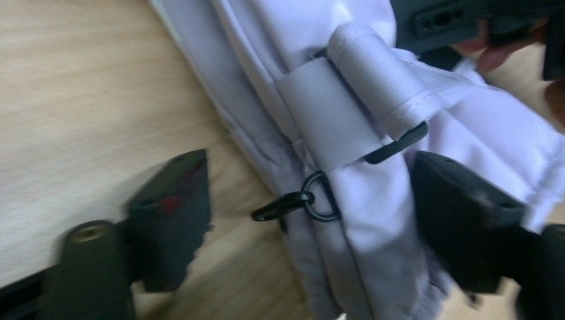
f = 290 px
The depth of point column 285, row 120 is 0.084 m.
The distance from the camera to point column 528, row 96 is 0.206 m.
Comparing how far point column 93, row 99 and point column 335, row 190 are from the camera, the farther is point column 93, row 99.
Looking through the camera, point column 436, row 132 is about 0.098 m away.
Along the camera's viewing axis, point column 289, row 14 is 0.081 m out.
The distance between the lens and point column 401, row 86 is 0.066 m.
The Euclidean distance from point column 528, row 96 to point column 93, row 99 measures 0.267 m.
From point column 436, row 132 to point column 401, row 86 it is 0.041 m.
